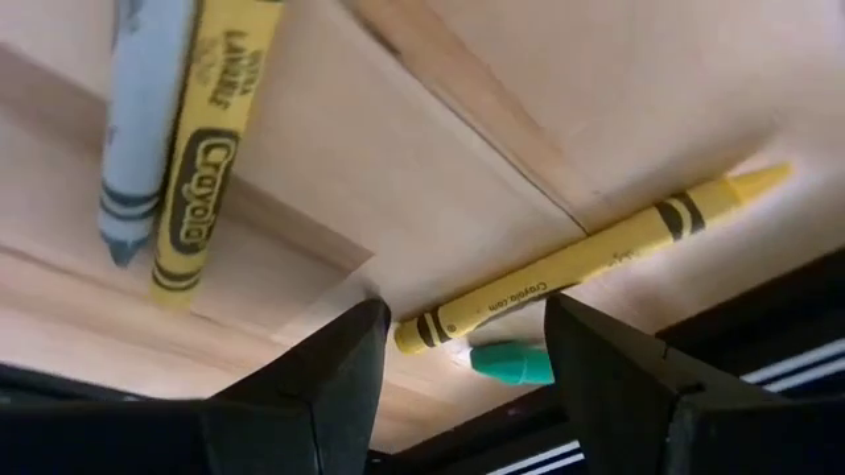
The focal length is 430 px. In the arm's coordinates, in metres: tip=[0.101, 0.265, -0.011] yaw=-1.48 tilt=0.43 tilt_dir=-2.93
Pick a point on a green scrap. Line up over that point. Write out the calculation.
Green scrap: pixel (508, 363)
Going straight down, the gripper lands at: (472, 309)
Offset right in the picture ≈ 0.011 m
Offset up in the picture ≈ -0.017 m
Picture right, in the arm's axes = (cos(yaw), sin(yaw)) = (cos(-1.48), sin(-1.48)) = (0.091, -0.996)
Picture up, in the arm's axes = (-sin(yaw), cos(yaw)) = (0.996, 0.091)
Move = offset right × picture right + offset up × picture up = 0.011 × (0.091, -0.996) + (-0.017) × (0.996, 0.091) = (-0.016, -0.013) m
Goal = tip + move = (0.101, 0.265) + (-0.016, -0.013) = (0.085, 0.252) m
Length of the move = √((-0.016)² + (-0.013)²) = 0.021 m
Already lined up (within 0.02 m)? 0.021 ≥ 0.02, so no
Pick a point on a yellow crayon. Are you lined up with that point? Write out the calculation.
Yellow crayon: pixel (589, 261)
Going straight down, the gripper lands at: (472, 309)
Offset right in the picture ≈ 0.022 m
Offset up in the picture ≈ 0.024 m
Picture right, in the arm's axes = (cos(yaw), sin(yaw)) = (cos(-1.48), sin(-1.48)) = (0.091, -0.996)
Picture up, in the arm's axes = (-sin(yaw), cos(yaw)) = (0.996, 0.091)
Move = offset right × picture right + offset up × picture up = 0.022 × (0.091, -0.996) + 0.024 × (0.996, 0.091) = (0.026, -0.020) m
Goal = tip + move = (0.101, 0.265) + (0.026, -0.020) = (0.127, 0.245) m
Length of the move = √(0.026² + (-0.020)²) = 0.033 m
Lined up (within 0.02 m)? 0.033 ≥ 0.02, so no
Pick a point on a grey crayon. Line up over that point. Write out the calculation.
Grey crayon: pixel (132, 119)
Going straight down, the gripper lands at: (472, 309)
Offset right in the picture ≈ -0.052 m
Offset up in the picture ≈ 0.061 m
Picture right, in the arm's axes = (cos(yaw), sin(yaw)) = (cos(-1.48), sin(-1.48)) = (0.091, -0.996)
Picture up, in the arm's axes = (-sin(yaw), cos(yaw)) = (0.996, 0.091)
Move = offset right × picture right + offset up × picture up = -0.052 × (0.091, -0.996) + 0.061 × (0.996, 0.091) = (0.056, 0.057) m
Goal = tip + move = (0.101, 0.265) + (0.056, 0.057) = (0.157, 0.322) m
Length of the move = √(0.056² + 0.057²) = 0.080 m
Already lined up (within 0.02 m)? 0.080 ≥ 0.02, so no
